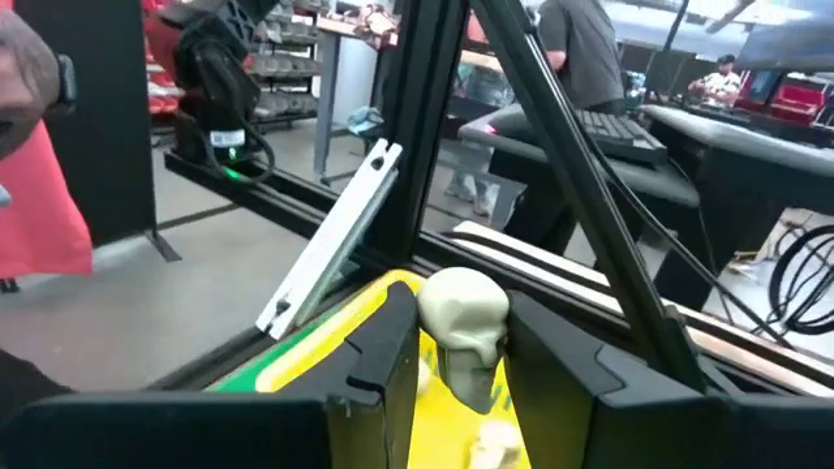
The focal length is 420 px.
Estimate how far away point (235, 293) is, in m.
1.48
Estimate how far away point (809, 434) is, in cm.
3.5
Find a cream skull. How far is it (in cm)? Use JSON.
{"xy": [463, 317], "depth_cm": 10.4}
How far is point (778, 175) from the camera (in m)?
0.53
